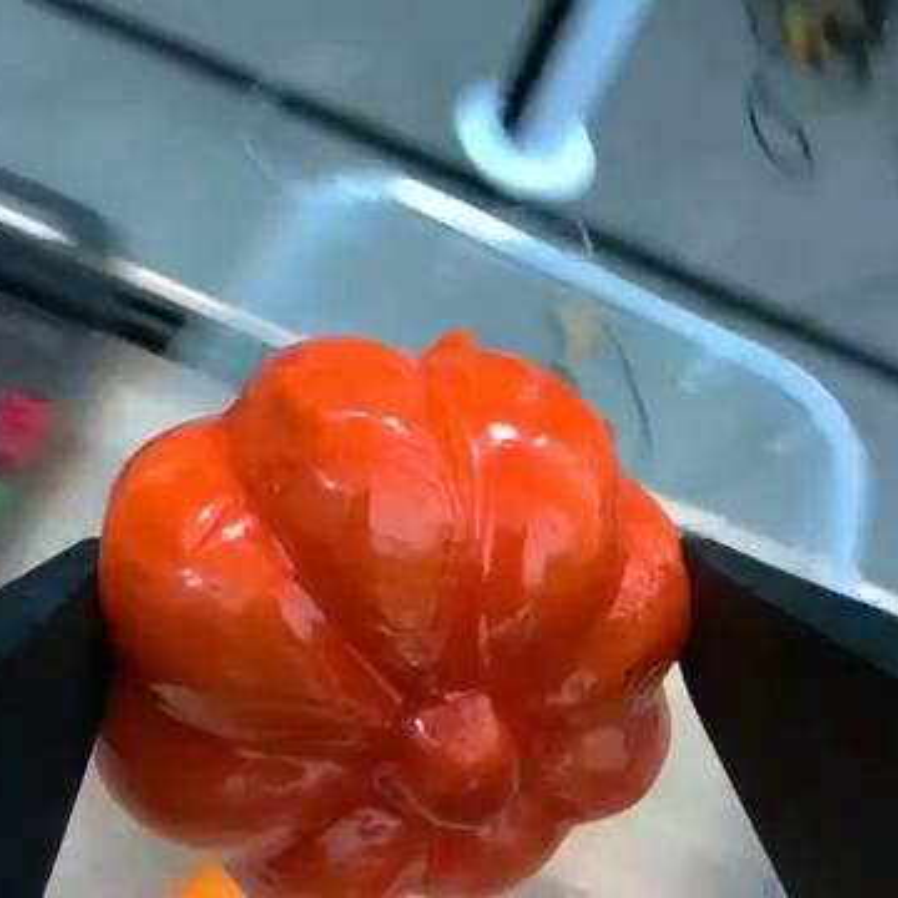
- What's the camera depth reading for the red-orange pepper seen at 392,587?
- 79 millimeters.
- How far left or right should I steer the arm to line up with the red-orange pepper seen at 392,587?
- 5 millimeters to the left.
